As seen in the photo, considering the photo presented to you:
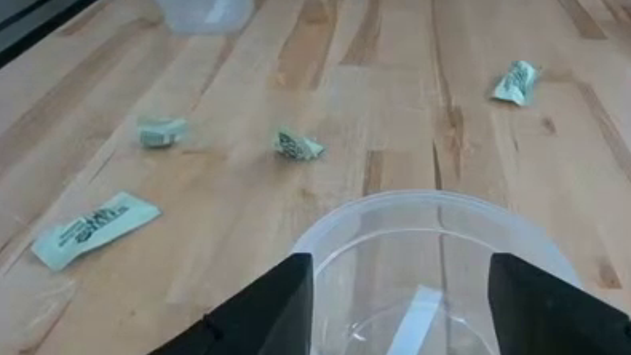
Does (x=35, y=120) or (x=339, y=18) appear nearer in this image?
(x=35, y=120)

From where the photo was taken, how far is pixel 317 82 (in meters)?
0.42

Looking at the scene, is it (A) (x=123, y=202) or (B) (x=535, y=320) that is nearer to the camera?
(B) (x=535, y=320)

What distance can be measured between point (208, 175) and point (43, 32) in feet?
1.04

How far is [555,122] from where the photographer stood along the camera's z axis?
1.188 feet

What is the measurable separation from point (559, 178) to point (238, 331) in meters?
0.29

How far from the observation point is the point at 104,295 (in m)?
0.26

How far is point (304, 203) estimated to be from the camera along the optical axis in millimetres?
305

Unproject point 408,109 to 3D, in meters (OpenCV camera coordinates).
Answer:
(0.070, -0.051, 0.386)

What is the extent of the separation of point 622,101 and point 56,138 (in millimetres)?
414

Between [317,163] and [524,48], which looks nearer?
[317,163]

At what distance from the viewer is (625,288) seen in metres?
0.24

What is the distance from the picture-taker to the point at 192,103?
406mm

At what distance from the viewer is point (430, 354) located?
0.716 ft

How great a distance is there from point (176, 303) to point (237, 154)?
123mm

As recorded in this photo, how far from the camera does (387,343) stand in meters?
0.22

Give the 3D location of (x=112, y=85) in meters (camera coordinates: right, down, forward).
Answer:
(-0.161, -0.073, 0.435)

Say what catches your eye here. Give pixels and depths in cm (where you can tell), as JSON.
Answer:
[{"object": "round clear bowl", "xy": [416, 309]}, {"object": "white strip", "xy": [403, 343], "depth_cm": 22.3}]
